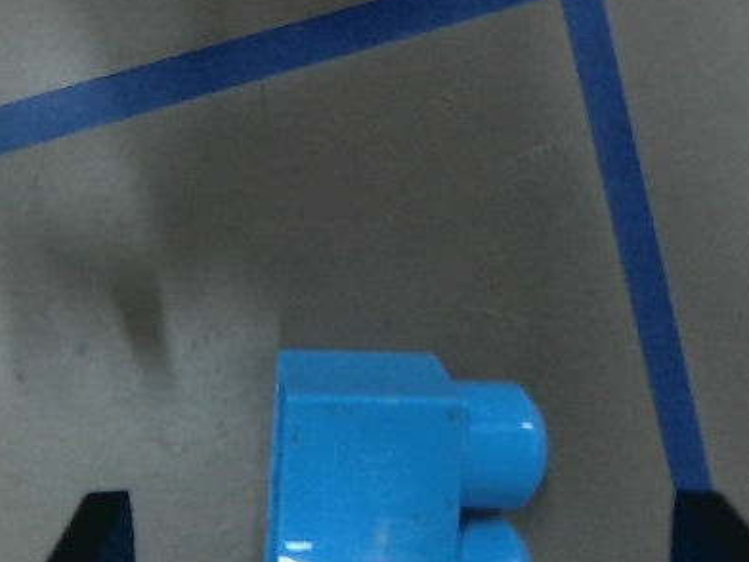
Along the gripper's forward direction, how far do the fingertips have left to the blue block located at <386, 448> (centimetres)? Reply in plain English.
1.9 centimetres.

Teleop check: in the wrist view, should I jog up or down to line up with the blue block located at <386, 448>, and how far (centimetres)? Reply in plain English.
Estimate: 0.3 centimetres up.

Looking at the image, how far left or right of the fingertips is the blue block located at <386, 448> (centimetres)? Reply in plain English.
That's 0.3 centimetres to the left.

